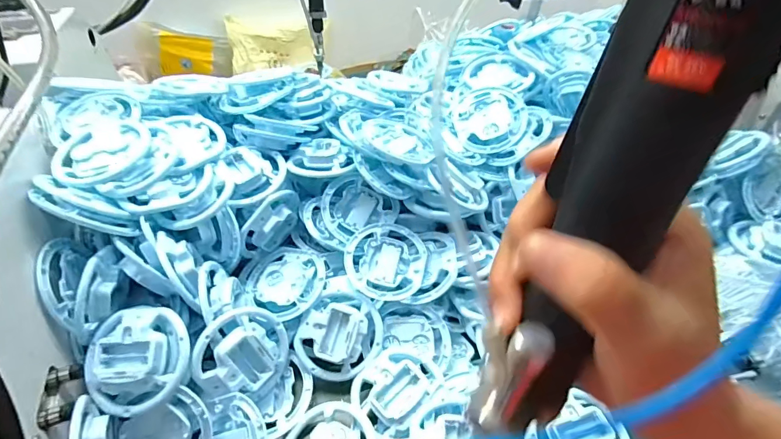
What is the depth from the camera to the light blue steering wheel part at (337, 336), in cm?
47.8
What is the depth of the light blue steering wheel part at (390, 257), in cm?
51.7
